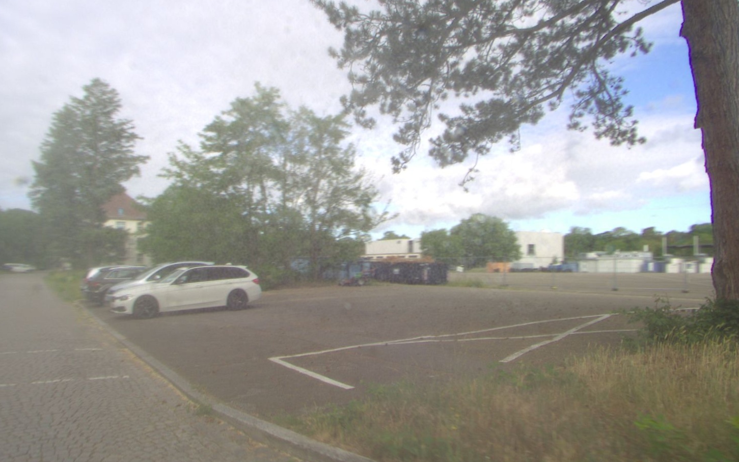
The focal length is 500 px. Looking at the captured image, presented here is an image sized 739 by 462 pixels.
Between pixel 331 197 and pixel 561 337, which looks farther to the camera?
pixel 331 197

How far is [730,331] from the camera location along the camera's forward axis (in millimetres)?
7691

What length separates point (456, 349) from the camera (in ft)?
27.5

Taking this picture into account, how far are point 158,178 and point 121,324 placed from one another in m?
12.0

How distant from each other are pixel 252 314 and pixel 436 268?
75.7ft

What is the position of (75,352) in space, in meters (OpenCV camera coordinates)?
(-5.26, 2.08, 8.49)

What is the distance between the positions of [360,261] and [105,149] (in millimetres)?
61178

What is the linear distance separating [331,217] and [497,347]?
65.0 feet

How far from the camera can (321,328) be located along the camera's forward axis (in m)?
11.2

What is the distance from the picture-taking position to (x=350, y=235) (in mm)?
28899

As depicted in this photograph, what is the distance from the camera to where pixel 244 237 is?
84.5 feet

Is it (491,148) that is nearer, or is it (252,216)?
(491,148)

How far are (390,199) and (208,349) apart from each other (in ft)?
67.0

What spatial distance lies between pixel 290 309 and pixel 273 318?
2160mm

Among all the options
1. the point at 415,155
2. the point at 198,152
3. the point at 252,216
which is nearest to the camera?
the point at 415,155

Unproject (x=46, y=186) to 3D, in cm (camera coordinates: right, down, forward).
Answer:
(-4967, -672, 7375)

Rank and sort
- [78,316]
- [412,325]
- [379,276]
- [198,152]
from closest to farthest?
[412,325] → [78,316] → [198,152] → [379,276]

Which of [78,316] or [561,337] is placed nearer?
[561,337]

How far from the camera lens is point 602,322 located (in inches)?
459

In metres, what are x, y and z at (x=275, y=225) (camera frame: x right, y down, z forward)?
(-5.34, -0.31, 28.10)

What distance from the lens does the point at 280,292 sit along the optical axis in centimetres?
2243

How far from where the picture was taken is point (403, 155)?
12.4m

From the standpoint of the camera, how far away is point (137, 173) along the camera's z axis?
75.4 m
